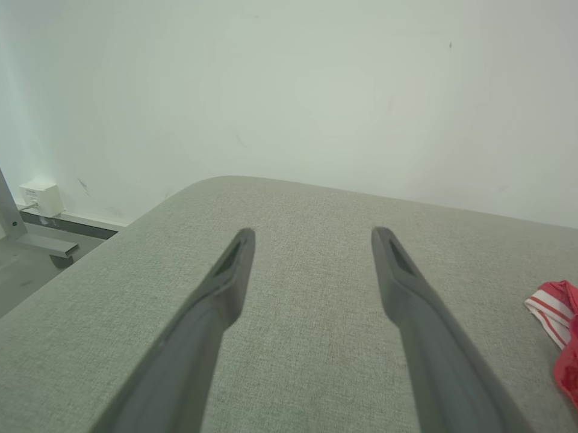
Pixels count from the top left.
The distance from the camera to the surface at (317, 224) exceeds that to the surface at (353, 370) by 167mm.
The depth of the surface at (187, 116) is 679mm.
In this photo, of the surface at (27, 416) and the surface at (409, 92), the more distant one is the surface at (409, 92).
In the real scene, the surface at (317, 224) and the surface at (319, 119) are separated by 320mm, point to point.
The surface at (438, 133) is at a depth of 567mm.
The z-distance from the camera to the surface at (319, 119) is 613mm.
